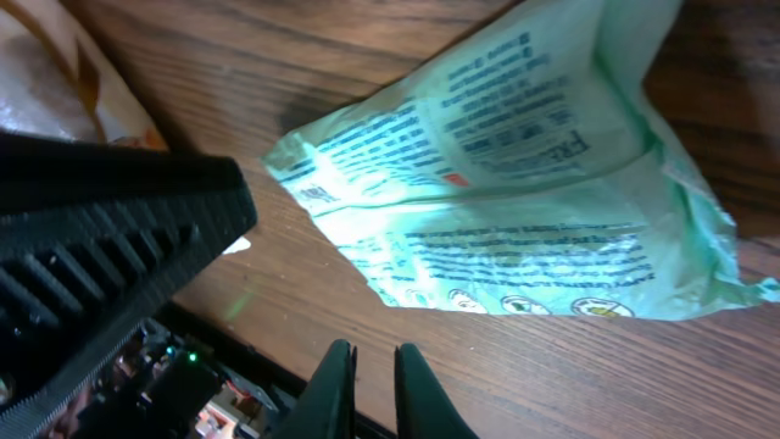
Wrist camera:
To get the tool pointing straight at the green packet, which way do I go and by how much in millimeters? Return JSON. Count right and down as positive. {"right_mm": 23, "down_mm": -44}
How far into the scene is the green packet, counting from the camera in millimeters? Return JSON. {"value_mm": 79}
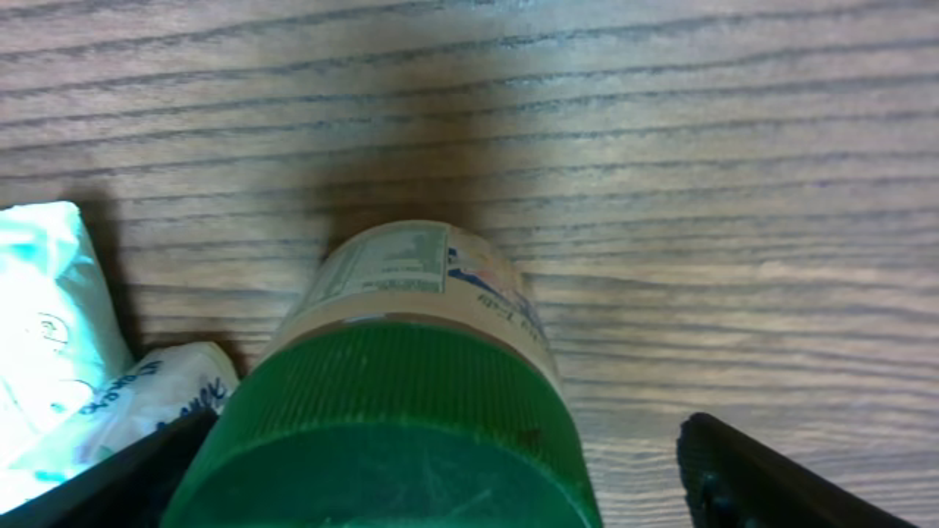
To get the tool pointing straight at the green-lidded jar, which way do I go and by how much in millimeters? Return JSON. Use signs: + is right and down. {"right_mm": -9, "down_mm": -25}
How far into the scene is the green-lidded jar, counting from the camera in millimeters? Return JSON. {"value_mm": 63}
